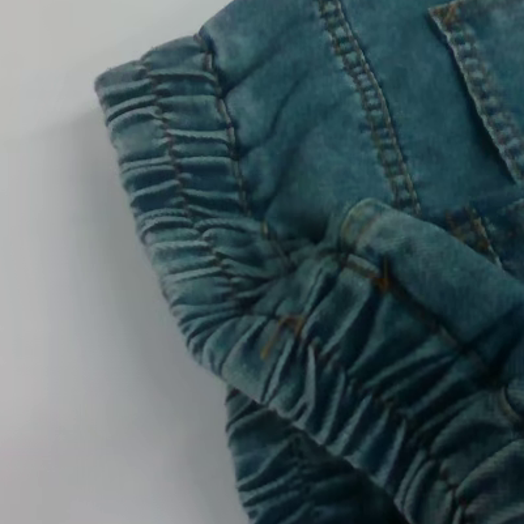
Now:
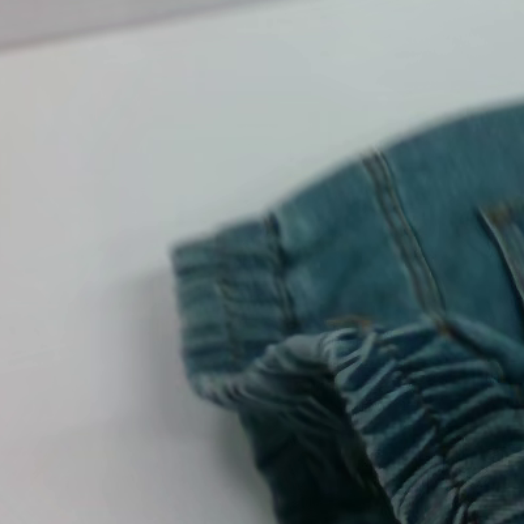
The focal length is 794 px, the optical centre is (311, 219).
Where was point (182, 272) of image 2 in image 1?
[115, 100]
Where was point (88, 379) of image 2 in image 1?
[31, 217]
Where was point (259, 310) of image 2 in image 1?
[199, 133]
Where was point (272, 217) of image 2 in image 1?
[205, 35]
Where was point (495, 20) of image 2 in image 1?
out of view
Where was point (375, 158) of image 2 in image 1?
out of view
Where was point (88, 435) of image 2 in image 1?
[36, 271]
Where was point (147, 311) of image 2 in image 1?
[86, 145]
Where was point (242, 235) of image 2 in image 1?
[175, 56]
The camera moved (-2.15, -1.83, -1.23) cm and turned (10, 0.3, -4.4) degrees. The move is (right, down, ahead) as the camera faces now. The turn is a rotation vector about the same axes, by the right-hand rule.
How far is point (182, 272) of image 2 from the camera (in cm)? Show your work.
Same point in image 1: (115, 100)
Lens distortion: small
Corrected for the turn = (115, 100) rotated by (-10, -0.3, 4.4) degrees = (117, 225)
Disparity in x = 117 − 182 = -65 px
Pixels from centre = 117 − 311 = -194 px
Depth = (focal length × move right − pixels from centre × move ahead) ÷ disparity = (794 × (-2.15) − (-194) × (-1.23)) ÷ (-65) = (-1707.1 − 238.62) ÷ (-65) = -1945.72 ÷ (-65) = 29.9 cm
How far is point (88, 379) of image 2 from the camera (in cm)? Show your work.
Same point in image 1: (31, 217)
Lens distortion: small
Corrected for the turn = (31, 217) rotated by (-10, -0.3, 4.4) degrees = (18, 335)
Disparity in x = 18 − 88 = -70 px
Pixels from centre = 18 − 311 = -293 px
Depth = (focal length × move right − pixels from centre × move ahead) ÷ disparity = (794 × (-2.15) − (-293) × (-1.23)) ÷ (-70) = (-1707.1 − 360.39) ÷ (-70) = -2067.49 ÷ (-70) = 29.5 cm
